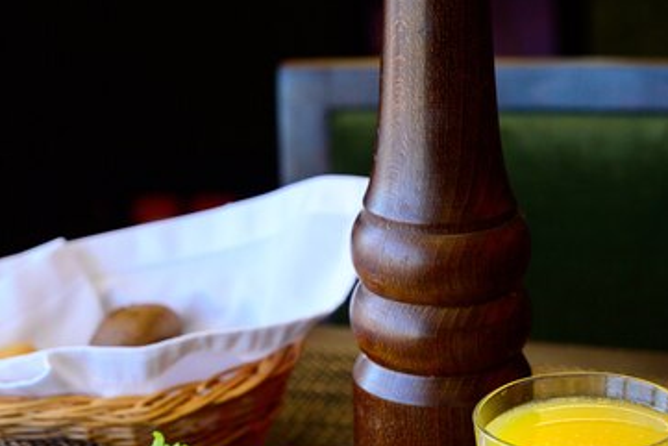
Checking: how far is the bread roll at (137, 326) from my camera right now? Answer in metres. Reply in plain English.
1.26 meters from the camera.

